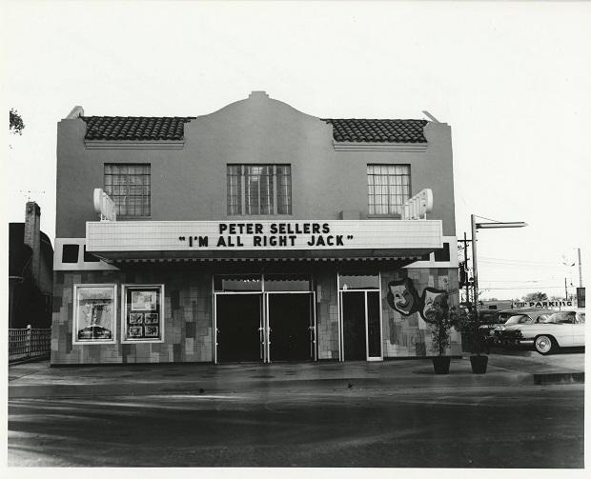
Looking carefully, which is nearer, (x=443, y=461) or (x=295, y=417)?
(x=443, y=461)

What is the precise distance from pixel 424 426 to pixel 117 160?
13.1 m

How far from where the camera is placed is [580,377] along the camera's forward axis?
15.6m

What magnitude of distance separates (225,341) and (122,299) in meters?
3.19

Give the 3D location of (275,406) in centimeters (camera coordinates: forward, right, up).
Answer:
(1231, -35, -299)

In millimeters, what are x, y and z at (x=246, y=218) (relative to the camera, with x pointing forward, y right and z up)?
(19859, -1419, 606)

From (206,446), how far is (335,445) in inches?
64.4

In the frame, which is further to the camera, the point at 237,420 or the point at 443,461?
the point at 237,420

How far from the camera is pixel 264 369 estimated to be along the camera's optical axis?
1814 cm

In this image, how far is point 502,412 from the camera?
36.3 feet

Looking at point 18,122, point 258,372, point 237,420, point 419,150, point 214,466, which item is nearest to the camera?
point 214,466

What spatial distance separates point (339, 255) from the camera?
19.0m

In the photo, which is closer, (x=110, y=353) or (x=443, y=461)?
(x=443, y=461)

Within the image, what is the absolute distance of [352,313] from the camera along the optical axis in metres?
20.4

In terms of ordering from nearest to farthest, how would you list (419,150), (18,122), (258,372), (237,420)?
1. (237,420)
2. (18,122)
3. (258,372)
4. (419,150)

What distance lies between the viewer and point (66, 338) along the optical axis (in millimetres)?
19500

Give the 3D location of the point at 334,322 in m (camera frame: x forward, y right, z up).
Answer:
(20.20, 1.14, -2.44)

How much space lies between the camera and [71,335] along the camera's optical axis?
64.0 feet

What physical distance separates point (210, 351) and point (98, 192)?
5.49 m

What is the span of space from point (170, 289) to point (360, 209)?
6.07 m

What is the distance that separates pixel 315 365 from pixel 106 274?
649cm

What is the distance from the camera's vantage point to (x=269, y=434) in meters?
9.48

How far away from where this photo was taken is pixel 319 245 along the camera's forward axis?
18.4 meters
